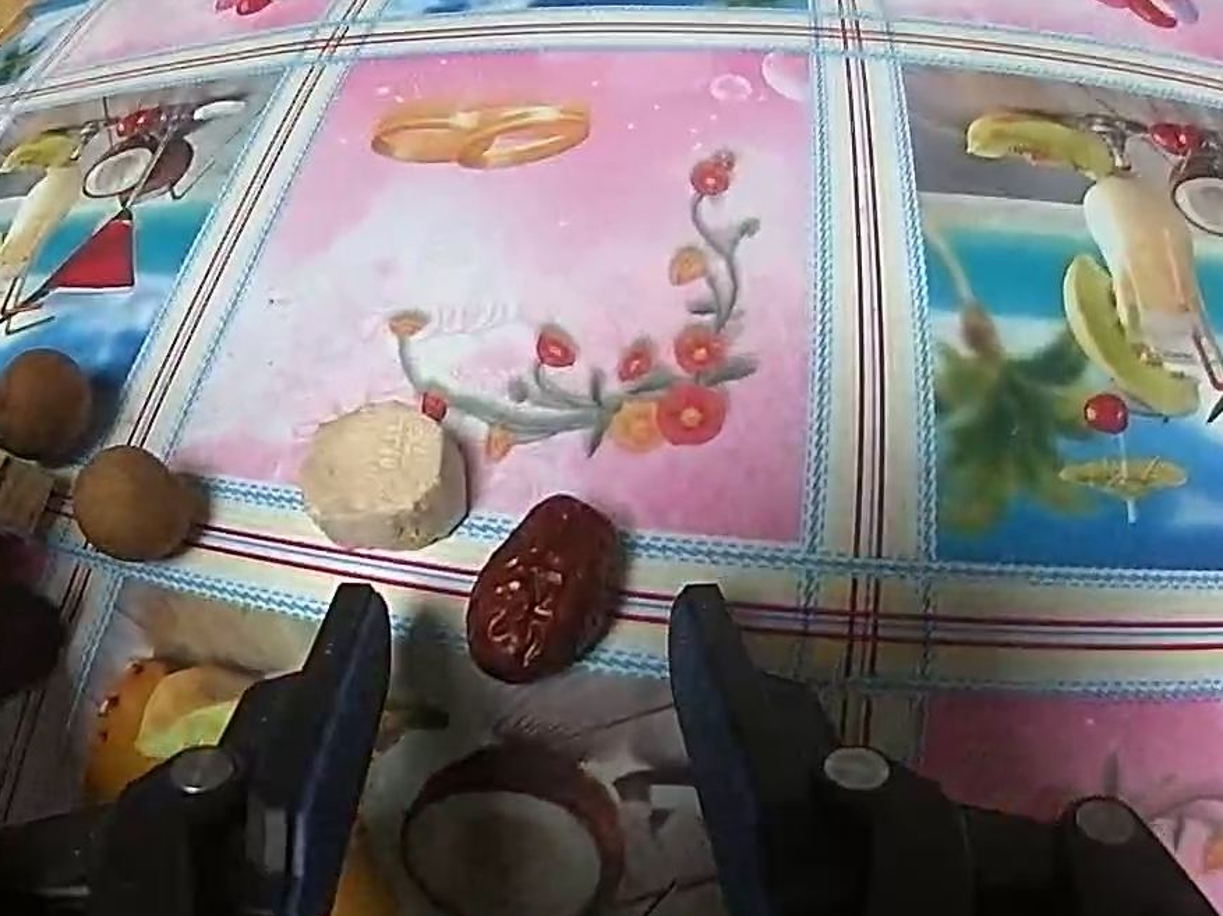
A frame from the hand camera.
Prompt: How wide must the gripper open to fit around the red date? Reply in plain English.
Response: Width-wise, the red date comes in at 0.8 in.

Prompt: Can you tell how far the red date is from the camera? Reply in plain English.
Response: The scene depth at the red date is 4.8 in.

Prompt: The red date: how long? Reply in plain English.
Response: End to end, the red date spans about 1.1 in.

Prompt: Give me the range from the camera to the pale round fruit at (x=131, y=508). Reply in plain English.
Response: The pale round fruit at (x=131, y=508) lies at roughly 5.3 in from the camera.

